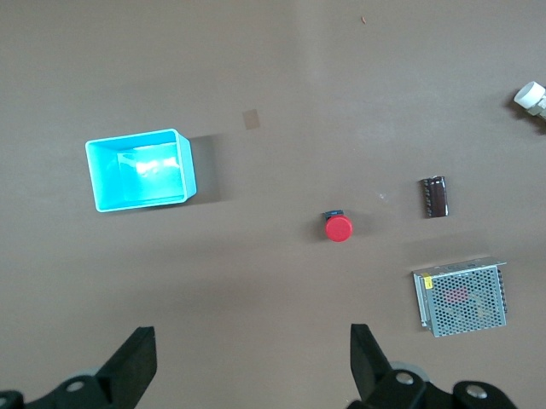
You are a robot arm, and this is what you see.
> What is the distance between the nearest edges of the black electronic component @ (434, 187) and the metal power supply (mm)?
About 78 millimetres.
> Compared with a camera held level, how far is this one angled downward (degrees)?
About 83°.
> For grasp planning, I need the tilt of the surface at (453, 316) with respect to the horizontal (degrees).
About 2°.
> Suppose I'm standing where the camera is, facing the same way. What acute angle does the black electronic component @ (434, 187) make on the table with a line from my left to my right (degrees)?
About 83°.
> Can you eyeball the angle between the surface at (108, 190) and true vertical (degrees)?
About 5°.
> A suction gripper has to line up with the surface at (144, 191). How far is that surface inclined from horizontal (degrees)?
About 1°.
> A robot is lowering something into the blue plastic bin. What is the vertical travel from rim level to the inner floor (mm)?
About 69 millimetres.
